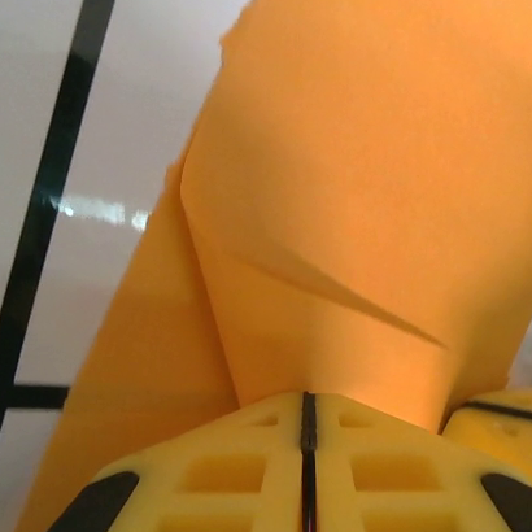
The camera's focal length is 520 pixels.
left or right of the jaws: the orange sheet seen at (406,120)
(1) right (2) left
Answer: 1
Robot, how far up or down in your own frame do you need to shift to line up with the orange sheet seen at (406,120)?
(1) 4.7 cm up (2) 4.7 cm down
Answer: 1
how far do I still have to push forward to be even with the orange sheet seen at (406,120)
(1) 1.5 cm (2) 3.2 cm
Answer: 2
